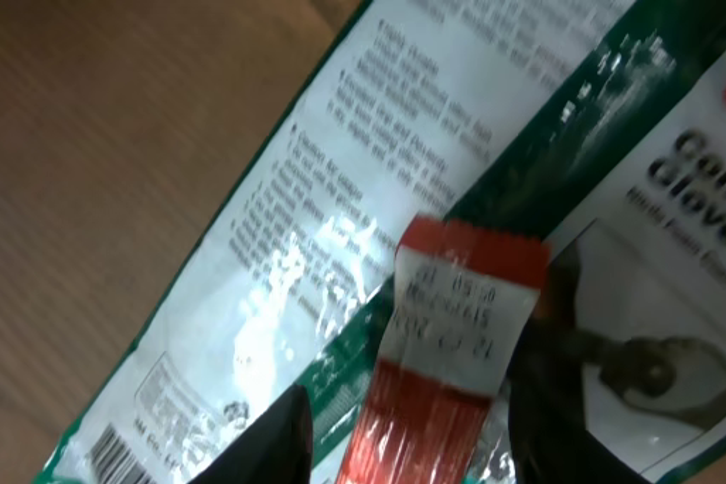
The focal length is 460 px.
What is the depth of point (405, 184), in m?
0.110
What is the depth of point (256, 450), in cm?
6.6
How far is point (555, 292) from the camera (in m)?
0.102
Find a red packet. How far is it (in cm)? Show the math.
Location: (469, 269)
Opposite edges: (378, 359), (497, 391)
Size in the image = √((497 - 378)² + (391 - 359)²) = 123 px
Physical size ≈ 2.6 cm
Depth = focal length · physical size / size in the image = 460 · 2.6 / 123 = 9.7 cm
